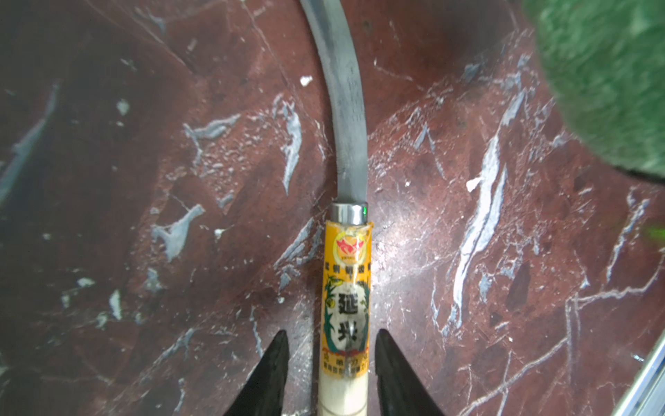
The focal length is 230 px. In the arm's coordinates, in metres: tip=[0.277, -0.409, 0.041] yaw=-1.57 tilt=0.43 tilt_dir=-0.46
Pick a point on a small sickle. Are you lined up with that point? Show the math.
Small sickle: at (344, 287)
Where the gripper would land: (330, 333)
Offset right in the image ≈ 0.006 m
Offset up in the image ≈ 0.019 m
Image right, in the arm's axes = (cos(yaw), sin(yaw)) = (cos(-1.57), sin(-1.57)) = (0.001, -1.000)
Image up, in the arm's axes = (-sin(yaw), cos(yaw)) = (1.000, 0.001)
Move = offset right × image right + offset up × image up = 0.006 × (0.001, -1.000) + 0.019 × (1.000, 0.001) = (0.019, -0.006) m
New position = tip + move = (0.277, -0.409) + (0.019, -0.006) = (0.296, -0.415) m
Length of the move = √(0.019² + (-0.006)²) = 0.01992 m
Lined up (within 0.02 m)? 0.01992 < 0.02, so yes
